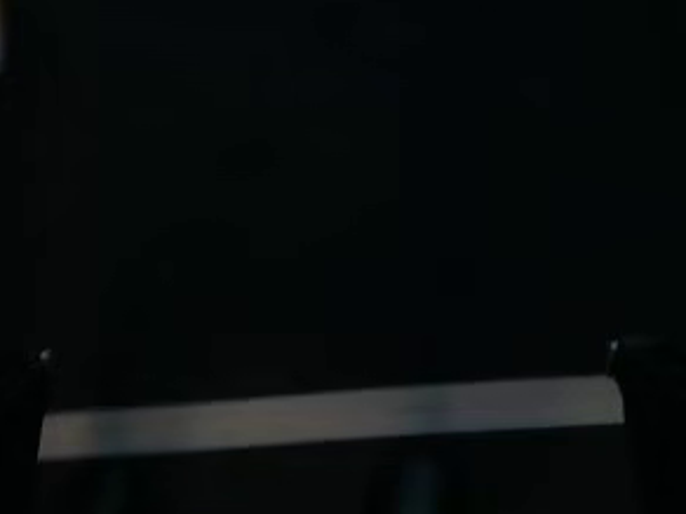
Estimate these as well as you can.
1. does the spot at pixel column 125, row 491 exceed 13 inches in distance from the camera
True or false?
True
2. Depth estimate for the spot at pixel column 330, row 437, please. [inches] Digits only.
22.8
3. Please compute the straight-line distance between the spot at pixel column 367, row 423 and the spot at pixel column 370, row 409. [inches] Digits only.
0.3
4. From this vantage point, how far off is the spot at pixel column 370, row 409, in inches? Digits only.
22.7
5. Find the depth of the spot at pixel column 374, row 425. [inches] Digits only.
22.6
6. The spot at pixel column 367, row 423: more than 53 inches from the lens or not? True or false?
False
